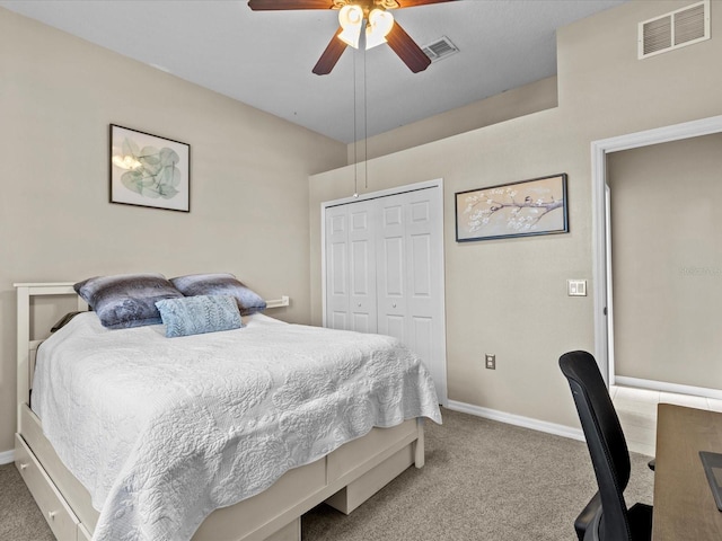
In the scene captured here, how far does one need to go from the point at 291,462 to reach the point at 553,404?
6.90 feet

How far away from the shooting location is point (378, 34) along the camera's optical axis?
1.98 meters

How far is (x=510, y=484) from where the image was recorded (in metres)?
2.06

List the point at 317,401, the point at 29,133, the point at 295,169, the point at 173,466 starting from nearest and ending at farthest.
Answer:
the point at 173,466 → the point at 317,401 → the point at 29,133 → the point at 295,169

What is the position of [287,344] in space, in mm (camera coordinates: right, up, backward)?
(-386, -386, -1951)

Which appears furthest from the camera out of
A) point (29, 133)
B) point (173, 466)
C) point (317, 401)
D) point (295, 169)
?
point (295, 169)

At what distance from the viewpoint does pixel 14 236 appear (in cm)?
241

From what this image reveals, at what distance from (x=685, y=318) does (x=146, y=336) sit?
14.3 ft

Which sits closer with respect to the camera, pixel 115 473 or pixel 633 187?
pixel 115 473

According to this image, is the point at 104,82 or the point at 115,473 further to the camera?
the point at 104,82

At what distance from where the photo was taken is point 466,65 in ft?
10.2

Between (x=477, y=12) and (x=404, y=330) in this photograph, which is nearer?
(x=477, y=12)

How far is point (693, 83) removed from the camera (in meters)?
2.23

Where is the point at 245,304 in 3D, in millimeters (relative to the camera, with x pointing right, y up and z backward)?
(-902, -268, -2916)

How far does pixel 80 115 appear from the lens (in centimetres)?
270

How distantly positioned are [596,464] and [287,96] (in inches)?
145

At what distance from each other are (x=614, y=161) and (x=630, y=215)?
56 cm

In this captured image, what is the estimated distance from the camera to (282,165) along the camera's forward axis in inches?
162

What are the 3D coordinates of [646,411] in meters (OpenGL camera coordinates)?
(2.27, -1.12, -2.96)

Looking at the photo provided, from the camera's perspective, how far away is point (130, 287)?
243 cm

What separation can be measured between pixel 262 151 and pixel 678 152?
13.0 feet

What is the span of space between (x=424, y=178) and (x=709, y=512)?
119 inches

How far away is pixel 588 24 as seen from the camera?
8.48 feet
